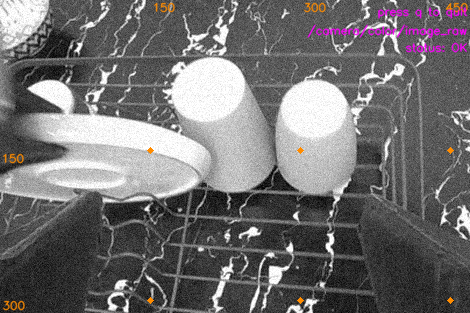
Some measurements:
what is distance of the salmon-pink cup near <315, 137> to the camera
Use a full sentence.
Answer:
Measured from the camera, the salmon-pink cup near <315, 137> is 35.9 centimetres away.
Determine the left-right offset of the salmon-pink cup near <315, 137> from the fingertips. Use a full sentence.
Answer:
The off-center distance of the salmon-pink cup near <315, 137> from the gripper centerline is 6.9 centimetres to the right.
